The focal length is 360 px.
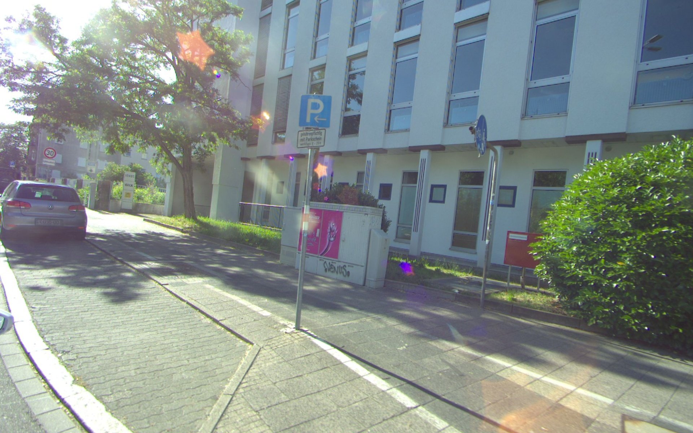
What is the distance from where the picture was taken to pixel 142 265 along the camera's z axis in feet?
23.8

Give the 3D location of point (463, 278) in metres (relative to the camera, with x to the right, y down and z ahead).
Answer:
(2.90, 1.26, 8.98)

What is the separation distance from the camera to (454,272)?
9.62m

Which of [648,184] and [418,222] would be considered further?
[418,222]

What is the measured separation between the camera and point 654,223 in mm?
5185

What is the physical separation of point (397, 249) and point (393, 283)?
253 inches

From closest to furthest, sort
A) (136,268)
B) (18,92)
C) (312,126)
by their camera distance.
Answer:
(312,126), (136,268), (18,92)

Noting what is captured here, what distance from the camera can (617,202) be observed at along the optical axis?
567 cm

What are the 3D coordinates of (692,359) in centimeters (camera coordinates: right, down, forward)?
(475, 177, 492)

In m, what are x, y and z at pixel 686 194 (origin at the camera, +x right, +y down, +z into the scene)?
(4.74, -0.43, 4.99)

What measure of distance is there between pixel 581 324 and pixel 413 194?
8.47 metres

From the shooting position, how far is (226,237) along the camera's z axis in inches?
488

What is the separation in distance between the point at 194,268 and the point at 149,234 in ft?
22.1

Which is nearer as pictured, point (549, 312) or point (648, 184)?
point (648, 184)

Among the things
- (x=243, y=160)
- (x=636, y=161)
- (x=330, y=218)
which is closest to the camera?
(x=636, y=161)

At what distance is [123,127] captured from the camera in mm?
15865

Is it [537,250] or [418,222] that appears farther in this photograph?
[418,222]

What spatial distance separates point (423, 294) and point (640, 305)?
3409 millimetres

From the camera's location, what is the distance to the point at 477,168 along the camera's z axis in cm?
1199

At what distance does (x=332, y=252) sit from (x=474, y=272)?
14.5 feet

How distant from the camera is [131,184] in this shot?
23.7 m

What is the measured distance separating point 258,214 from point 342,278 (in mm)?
11839

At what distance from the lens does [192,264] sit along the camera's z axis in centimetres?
804
